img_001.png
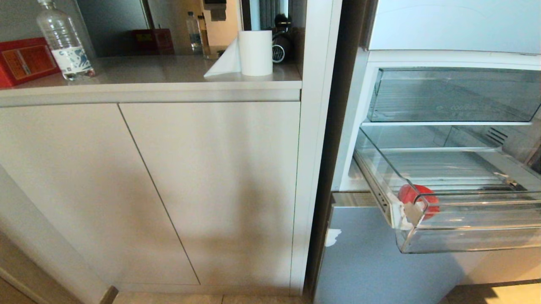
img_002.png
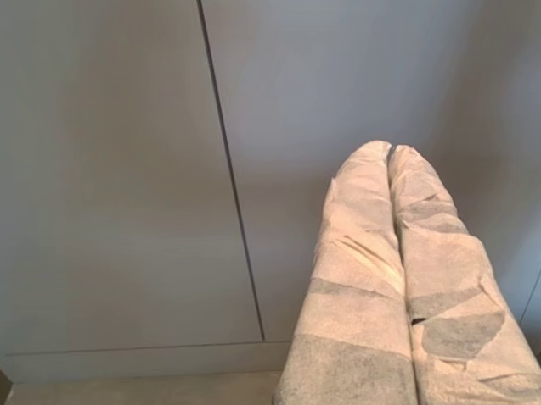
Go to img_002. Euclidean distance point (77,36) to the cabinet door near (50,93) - 79 millimetres
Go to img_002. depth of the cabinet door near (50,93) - 608 millimetres
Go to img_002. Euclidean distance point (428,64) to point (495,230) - 308 millimetres
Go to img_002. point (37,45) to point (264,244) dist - 374 millimetres
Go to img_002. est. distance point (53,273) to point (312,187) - 390 millimetres
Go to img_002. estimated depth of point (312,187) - 709 millimetres
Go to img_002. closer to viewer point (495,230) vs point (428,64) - Point (428,64)
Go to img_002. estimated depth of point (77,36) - 560 millimetres
